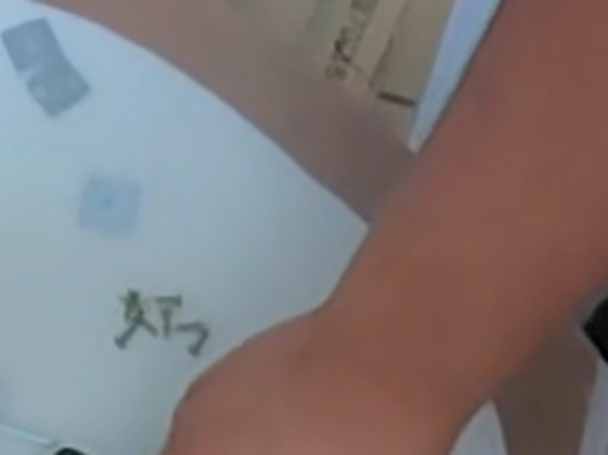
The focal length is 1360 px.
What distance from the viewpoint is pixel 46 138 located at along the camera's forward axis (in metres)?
0.54

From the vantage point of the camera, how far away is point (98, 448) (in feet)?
1.62

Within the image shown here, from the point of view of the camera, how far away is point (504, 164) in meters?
0.36

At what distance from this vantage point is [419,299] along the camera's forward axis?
385 mm

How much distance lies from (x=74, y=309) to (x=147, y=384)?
0.134 ft

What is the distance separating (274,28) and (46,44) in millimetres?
586

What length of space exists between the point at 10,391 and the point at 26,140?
4.06 inches

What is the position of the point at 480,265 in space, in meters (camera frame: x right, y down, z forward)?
(0.047, 0.010, 0.380)

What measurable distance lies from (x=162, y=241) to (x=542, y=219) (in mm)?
192

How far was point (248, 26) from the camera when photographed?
1.12m

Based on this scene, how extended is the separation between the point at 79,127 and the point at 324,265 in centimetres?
11.2

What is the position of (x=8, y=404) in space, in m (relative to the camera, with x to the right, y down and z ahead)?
(-0.110, 0.066, 0.498)

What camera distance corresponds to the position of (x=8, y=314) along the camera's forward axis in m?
0.51

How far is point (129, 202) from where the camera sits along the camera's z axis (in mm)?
530

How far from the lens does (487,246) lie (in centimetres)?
37.7

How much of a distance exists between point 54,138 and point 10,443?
0.12 m

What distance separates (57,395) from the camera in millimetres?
502

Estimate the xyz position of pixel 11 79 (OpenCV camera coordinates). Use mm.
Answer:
(-118, -60, 544)
